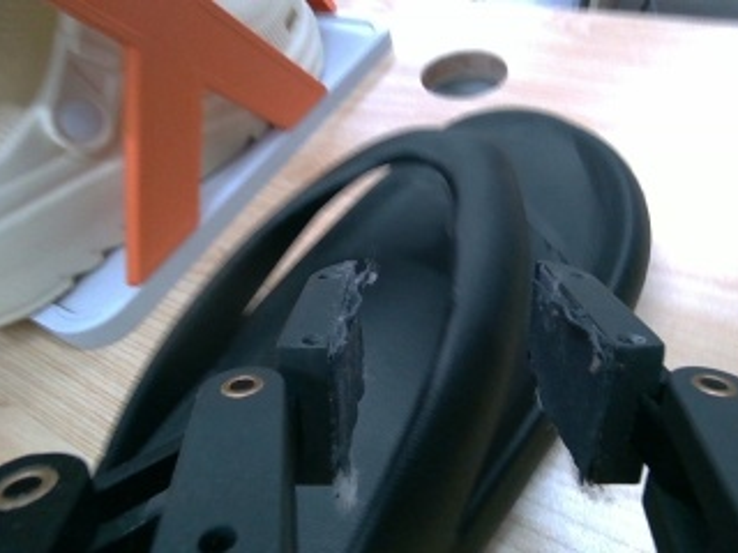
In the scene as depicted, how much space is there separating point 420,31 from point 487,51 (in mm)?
55

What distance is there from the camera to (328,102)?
0.921 feet

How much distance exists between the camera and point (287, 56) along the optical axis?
242mm

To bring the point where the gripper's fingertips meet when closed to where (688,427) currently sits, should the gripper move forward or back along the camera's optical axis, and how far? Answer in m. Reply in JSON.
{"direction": "back", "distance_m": 0.053}

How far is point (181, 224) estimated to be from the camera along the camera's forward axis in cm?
22.0

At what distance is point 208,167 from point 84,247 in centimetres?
6.7

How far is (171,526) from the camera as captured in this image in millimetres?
49

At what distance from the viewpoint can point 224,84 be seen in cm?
21.6

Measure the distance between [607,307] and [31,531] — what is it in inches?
3.08

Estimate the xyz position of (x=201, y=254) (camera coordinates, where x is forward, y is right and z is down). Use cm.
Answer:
(23.5, -7.6, -1.0)

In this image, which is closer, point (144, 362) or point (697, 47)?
point (144, 362)

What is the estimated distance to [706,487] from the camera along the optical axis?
0.169ft

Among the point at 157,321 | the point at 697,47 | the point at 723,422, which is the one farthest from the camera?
the point at 697,47

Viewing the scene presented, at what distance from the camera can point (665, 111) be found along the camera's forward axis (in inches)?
9.20

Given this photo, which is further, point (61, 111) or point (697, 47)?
point (697, 47)

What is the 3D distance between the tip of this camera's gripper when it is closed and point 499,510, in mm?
66

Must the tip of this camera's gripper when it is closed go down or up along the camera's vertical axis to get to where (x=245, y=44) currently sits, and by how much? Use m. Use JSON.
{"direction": "up", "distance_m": 0.106}

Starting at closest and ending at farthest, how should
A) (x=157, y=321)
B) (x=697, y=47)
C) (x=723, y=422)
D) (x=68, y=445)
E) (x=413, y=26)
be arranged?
1. (x=723, y=422)
2. (x=68, y=445)
3. (x=157, y=321)
4. (x=697, y=47)
5. (x=413, y=26)

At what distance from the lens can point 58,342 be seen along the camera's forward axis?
8.69 inches

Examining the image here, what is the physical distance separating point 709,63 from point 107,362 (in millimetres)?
323

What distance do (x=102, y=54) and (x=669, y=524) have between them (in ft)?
0.74

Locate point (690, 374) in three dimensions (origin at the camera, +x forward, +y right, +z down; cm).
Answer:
(6.7, 4.5, 1.4)

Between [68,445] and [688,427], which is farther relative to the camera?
[68,445]

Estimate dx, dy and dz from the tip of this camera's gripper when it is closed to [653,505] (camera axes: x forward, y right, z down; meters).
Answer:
(-0.048, 0.020, 0.024)

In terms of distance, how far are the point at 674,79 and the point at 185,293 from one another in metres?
0.26

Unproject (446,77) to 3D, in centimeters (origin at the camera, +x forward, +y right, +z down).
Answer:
(29.5, 4.6, -11.9)

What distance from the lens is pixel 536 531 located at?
13.7 centimetres
